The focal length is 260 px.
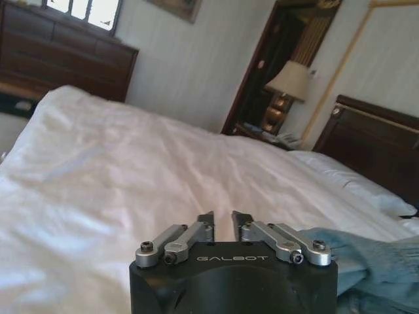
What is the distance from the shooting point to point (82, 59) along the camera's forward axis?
2529mm

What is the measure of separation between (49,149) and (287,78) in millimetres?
2275

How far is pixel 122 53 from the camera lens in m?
2.643

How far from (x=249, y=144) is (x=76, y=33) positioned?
6.621 feet

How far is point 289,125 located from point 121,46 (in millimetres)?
1945

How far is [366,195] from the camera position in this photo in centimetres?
156.3

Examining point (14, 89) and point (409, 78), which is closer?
point (14, 89)

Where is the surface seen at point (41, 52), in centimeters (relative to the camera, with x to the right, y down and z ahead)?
(-156.5, -100.2, 237.5)

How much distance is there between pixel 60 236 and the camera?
44.5 centimetres

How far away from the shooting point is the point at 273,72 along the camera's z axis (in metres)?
3.651

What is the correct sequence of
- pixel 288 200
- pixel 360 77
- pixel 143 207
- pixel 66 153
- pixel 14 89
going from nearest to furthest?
1. pixel 143 207
2. pixel 66 153
3. pixel 288 200
4. pixel 14 89
5. pixel 360 77

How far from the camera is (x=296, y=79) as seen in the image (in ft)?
8.089

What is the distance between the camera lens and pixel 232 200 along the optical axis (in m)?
0.818

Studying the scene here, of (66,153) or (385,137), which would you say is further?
(385,137)

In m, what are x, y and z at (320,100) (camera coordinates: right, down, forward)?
(1.078, -0.587, 2.535)

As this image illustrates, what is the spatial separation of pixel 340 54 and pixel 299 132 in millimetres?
817

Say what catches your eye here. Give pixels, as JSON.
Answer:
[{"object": "denim", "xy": [380, 262]}]

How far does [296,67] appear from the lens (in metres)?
2.471
